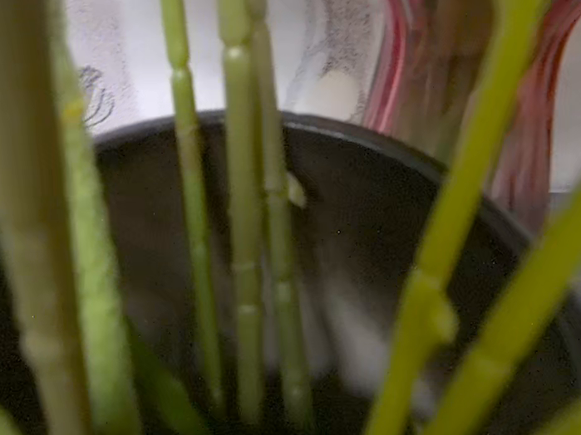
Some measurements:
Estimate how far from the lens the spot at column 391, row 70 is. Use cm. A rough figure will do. The spot at column 391, row 70 sits about 20 cm away.
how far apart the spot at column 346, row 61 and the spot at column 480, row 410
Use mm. Straight line: 319 mm.
